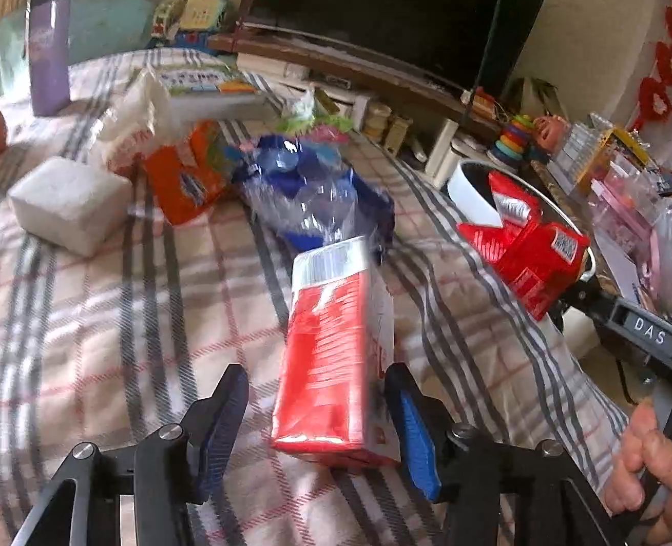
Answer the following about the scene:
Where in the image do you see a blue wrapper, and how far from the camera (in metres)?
[312, 194], 0.150 metres

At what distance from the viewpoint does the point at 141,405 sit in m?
0.104

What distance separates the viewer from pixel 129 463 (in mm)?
56

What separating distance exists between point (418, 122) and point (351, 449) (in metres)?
1.446

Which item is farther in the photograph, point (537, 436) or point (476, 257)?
point (476, 257)

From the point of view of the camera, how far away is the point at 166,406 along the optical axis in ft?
0.356

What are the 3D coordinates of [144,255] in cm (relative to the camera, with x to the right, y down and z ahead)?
(-10.5, -1.1, 15.1)

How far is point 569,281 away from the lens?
0.137 meters

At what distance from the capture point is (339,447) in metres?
0.078

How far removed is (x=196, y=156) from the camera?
176 mm

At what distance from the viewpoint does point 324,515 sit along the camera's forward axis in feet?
0.317

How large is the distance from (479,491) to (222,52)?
159.1 cm

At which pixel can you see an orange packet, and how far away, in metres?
(189, 179), 0.172 metres

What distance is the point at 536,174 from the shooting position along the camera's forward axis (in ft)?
2.613

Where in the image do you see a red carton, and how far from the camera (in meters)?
(338,349), 0.098 meters

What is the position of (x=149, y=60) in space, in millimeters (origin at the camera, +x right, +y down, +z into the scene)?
(-328, -396, 402)

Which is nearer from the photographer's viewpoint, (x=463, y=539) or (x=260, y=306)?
(x=463, y=539)

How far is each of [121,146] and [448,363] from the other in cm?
25.6

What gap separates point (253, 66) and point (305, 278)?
135.3cm
